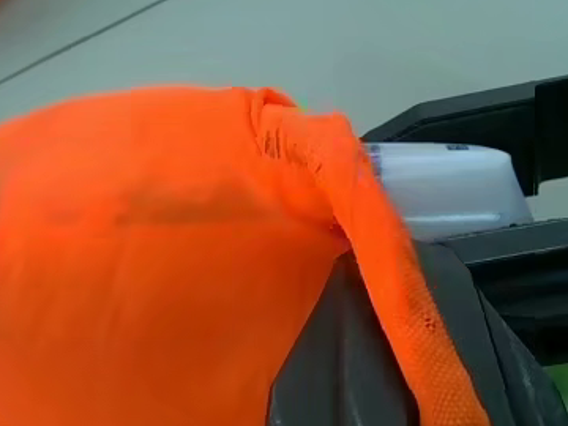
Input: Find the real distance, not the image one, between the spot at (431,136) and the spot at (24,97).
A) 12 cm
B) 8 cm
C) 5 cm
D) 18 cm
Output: D
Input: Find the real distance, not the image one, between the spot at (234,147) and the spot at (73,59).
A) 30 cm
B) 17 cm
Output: B
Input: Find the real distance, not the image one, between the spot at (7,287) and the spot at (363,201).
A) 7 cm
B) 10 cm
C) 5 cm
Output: A
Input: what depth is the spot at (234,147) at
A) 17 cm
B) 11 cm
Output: B
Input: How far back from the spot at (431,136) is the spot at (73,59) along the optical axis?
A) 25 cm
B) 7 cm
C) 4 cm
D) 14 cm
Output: D
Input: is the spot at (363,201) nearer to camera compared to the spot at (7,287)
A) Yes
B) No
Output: A
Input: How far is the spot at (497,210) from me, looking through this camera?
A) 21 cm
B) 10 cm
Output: B
